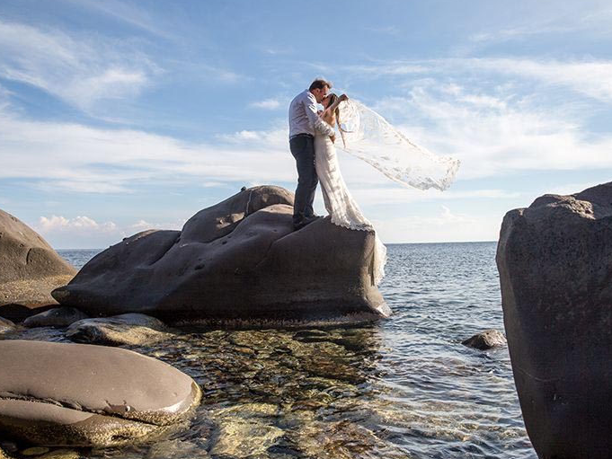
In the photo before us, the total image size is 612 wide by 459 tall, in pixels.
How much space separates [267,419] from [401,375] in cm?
214

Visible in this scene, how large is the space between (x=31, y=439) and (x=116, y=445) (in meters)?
0.62

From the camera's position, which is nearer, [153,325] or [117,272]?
[153,325]

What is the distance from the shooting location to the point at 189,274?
9.60m

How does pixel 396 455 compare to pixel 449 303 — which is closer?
pixel 396 455

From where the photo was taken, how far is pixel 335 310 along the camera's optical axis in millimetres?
9410

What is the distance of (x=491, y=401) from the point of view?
5097 mm

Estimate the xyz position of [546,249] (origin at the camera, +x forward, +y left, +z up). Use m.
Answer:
(3.33, -1.60, -0.13)

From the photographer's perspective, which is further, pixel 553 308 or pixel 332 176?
pixel 332 176

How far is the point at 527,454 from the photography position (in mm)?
3819

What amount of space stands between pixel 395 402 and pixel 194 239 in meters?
6.76

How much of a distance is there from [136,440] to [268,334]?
4452mm

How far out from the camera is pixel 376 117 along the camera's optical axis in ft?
32.2

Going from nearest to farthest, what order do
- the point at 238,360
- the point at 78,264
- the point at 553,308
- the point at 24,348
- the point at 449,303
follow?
the point at 553,308 → the point at 24,348 → the point at 238,360 → the point at 449,303 → the point at 78,264

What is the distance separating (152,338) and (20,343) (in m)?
3.52

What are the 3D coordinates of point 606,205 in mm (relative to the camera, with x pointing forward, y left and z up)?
(3515, -2111, 170)

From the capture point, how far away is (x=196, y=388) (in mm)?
5145

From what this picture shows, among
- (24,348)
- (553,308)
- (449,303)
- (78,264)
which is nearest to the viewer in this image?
(553,308)

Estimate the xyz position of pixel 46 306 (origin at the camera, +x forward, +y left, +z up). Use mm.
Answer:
(10917, 5481, -1632)

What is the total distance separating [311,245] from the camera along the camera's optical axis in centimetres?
936

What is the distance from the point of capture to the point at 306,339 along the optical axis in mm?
8043

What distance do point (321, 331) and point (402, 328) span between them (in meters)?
1.54

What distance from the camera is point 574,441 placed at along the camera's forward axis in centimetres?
294
